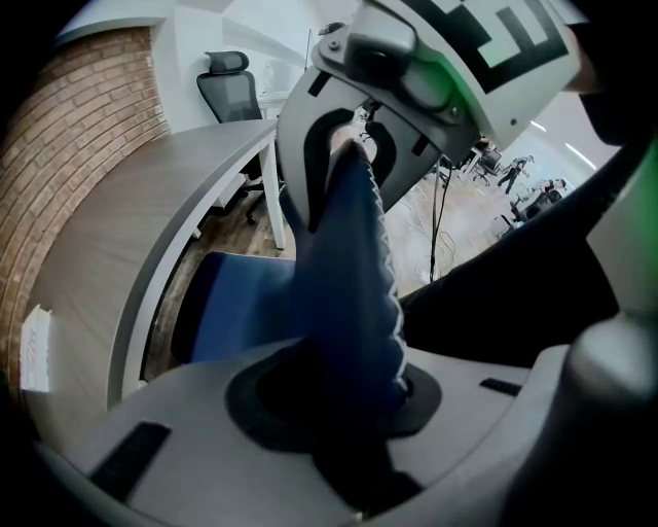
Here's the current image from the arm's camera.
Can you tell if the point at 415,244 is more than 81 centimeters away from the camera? yep
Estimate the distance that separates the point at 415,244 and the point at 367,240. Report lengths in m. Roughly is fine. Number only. 1.32
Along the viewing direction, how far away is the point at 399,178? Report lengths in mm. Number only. 88
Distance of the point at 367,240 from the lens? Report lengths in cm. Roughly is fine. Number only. 9
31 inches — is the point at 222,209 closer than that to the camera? nope
